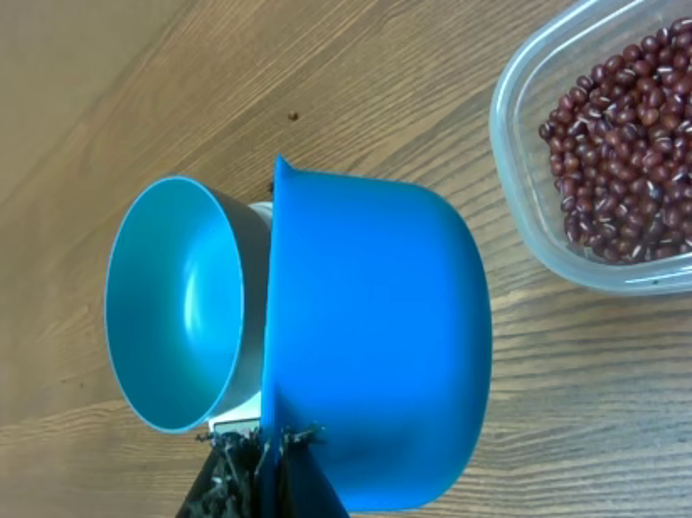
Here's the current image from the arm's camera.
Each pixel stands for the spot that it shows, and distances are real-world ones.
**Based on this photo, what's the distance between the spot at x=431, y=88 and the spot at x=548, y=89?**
~110 millimeters

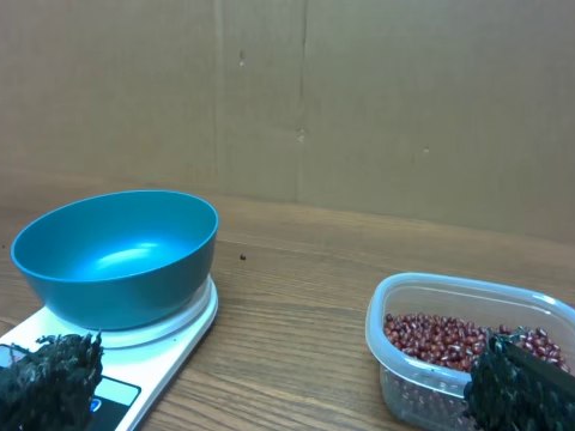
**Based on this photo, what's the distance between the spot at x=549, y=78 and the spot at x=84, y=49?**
~710 millimeters

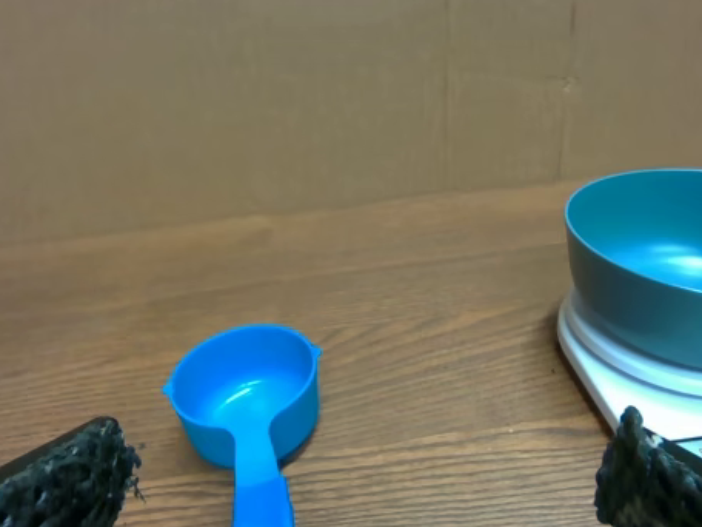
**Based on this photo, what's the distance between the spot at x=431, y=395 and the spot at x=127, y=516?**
~189 millimeters

